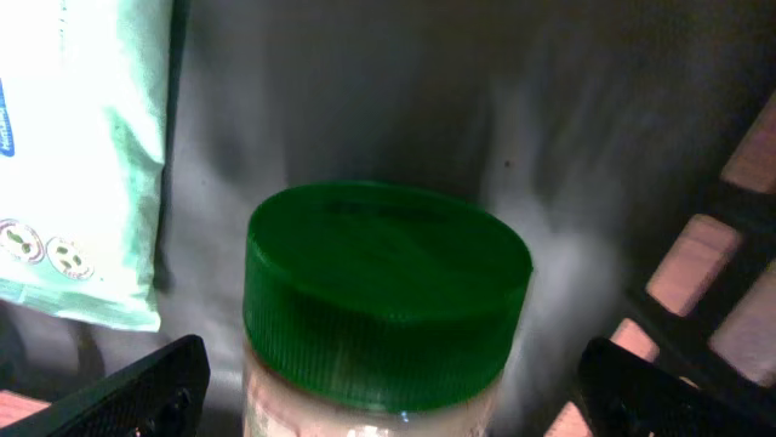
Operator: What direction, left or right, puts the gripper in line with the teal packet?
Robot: left
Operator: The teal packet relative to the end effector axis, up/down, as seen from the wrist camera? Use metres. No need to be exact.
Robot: 0.07 meters up
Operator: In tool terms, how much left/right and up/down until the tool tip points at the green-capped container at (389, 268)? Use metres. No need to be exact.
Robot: 0.00 meters right; 0.03 meters up
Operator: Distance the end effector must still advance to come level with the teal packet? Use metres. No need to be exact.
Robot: roughly 0.03 meters
